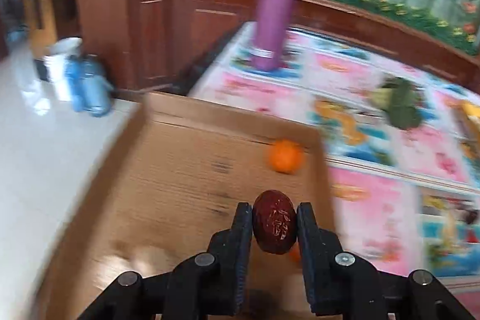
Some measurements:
toward the orange at [286, 154], the camera-relative depth direction for the dark red date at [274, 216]: farther
In terms of distance from the viewer, the cardboard tray at [172, 179] is, compared with the dark red date, farther.
If the cardboard tray at [172, 179] were picked up and set down at the dark red date, it would have traveled across the image to the right.
The vertical direction in the picture that takes the dark red date to the orange at [286, 154] is up.
